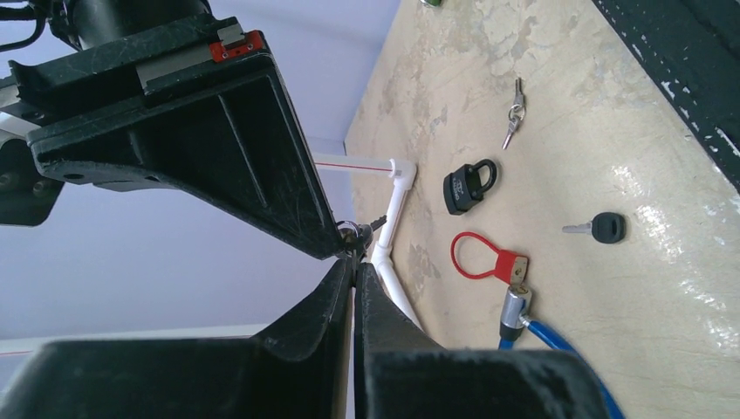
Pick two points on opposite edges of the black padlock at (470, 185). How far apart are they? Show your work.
Physical size ≈ 5.0 cm
Endpoints: (459, 168), (480, 201)
Apparent size = √((480 - 459)² + (201 - 168)²) = 39 px
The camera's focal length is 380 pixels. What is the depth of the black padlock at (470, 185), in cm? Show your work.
Distance = focal length × physical size / apparent size = 380 × 5.0 / 39 = 48.7 cm
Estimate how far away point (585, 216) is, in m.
0.341
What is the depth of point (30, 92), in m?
0.130
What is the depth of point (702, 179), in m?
0.256
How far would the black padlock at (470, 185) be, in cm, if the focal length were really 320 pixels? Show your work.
Distance = focal length × physical size / apparent size = 320 × 5.0 / 39 = 41.0 cm
